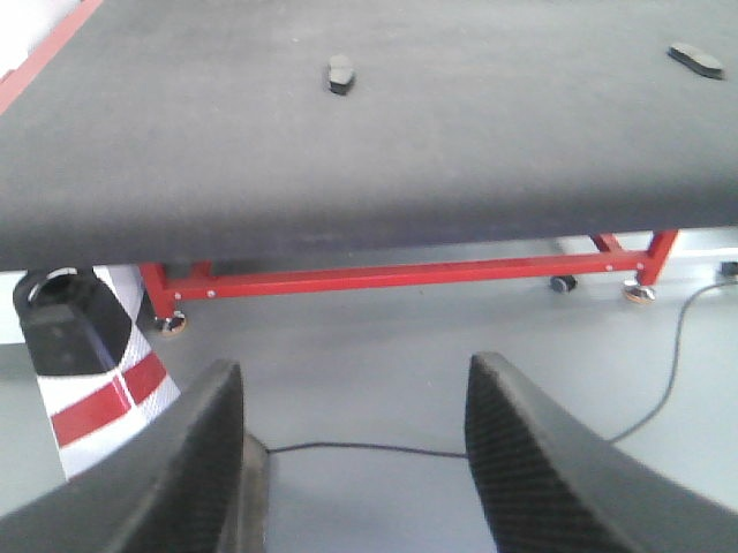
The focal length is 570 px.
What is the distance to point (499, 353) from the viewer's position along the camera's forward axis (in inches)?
56.57

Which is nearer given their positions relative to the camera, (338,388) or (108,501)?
(108,501)

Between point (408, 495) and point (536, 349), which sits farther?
point (536, 349)

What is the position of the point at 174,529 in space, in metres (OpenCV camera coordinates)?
(-0.024, 0.036, 0.076)

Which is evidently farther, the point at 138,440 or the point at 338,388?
the point at 338,388

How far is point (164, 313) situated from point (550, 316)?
1.02 metres

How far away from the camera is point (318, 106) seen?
74.9cm

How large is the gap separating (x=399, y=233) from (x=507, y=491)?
0.52 m

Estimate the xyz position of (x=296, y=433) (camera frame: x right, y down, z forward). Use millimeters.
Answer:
(-128, 398, 1265)

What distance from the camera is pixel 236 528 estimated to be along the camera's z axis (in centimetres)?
108.8

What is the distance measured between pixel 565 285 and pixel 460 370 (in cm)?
44.6

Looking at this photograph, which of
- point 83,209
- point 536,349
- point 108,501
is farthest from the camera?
point 536,349

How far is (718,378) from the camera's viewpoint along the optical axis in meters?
1.37

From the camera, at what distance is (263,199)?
0.60 metres

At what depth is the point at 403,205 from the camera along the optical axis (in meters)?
0.61

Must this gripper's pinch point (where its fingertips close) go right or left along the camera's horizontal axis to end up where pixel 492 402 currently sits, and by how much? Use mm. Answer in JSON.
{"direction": "right", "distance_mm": 25}

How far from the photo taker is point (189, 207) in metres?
0.60

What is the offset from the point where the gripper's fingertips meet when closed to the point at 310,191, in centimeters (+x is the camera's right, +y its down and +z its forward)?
(-4.8, -9.6, 49.0)

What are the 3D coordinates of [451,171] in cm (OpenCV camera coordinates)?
(10.6, -9.1, 62.8)

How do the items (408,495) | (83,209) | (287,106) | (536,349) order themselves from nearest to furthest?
1. (83,209)
2. (287,106)
3. (408,495)
4. (536,349)

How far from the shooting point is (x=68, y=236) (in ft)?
1.94

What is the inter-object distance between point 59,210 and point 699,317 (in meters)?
1.55

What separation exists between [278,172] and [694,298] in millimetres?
1408

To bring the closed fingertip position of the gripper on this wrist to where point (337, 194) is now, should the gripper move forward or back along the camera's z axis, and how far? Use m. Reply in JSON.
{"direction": "forward", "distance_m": 0.490}

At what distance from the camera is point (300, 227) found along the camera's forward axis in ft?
1.97

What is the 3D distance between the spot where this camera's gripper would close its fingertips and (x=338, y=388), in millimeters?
1273
